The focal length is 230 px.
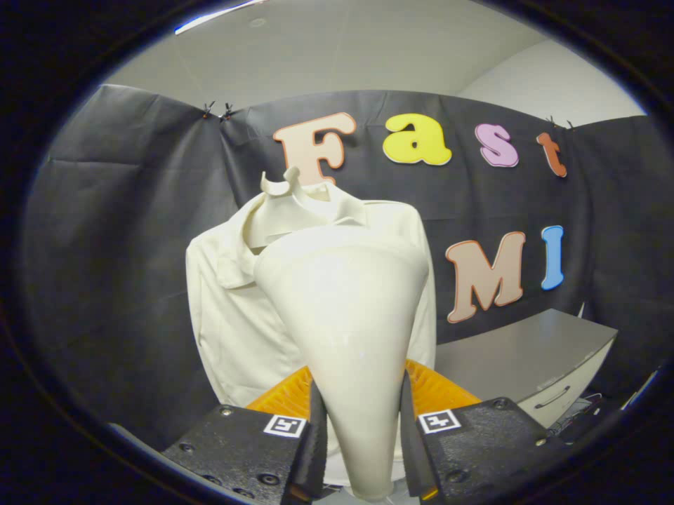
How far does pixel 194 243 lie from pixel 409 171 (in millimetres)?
646

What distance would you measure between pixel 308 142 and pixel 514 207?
79.0 cm

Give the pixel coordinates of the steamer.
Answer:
(349, 315)

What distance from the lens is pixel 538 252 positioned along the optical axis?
2.074ft

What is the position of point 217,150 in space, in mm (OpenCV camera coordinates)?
(-453, -427, 665)

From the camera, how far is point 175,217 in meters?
0.50

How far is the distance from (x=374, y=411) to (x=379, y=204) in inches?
11.89

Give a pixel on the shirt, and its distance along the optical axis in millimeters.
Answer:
[226,330], 310 millimeters

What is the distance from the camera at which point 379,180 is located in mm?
673

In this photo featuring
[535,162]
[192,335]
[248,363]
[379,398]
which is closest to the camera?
[379,398]

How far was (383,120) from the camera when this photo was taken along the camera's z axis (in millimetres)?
655

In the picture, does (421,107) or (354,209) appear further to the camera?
(421,107)

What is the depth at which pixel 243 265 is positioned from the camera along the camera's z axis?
0.30 meters

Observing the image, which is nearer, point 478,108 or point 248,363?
point 248,363

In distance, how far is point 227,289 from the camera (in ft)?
1.02

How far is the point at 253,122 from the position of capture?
2.268 feet

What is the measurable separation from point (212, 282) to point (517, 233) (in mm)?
926

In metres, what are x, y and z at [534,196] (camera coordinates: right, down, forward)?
(0.779, -0.271, 0.618)

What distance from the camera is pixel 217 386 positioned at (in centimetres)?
30.7
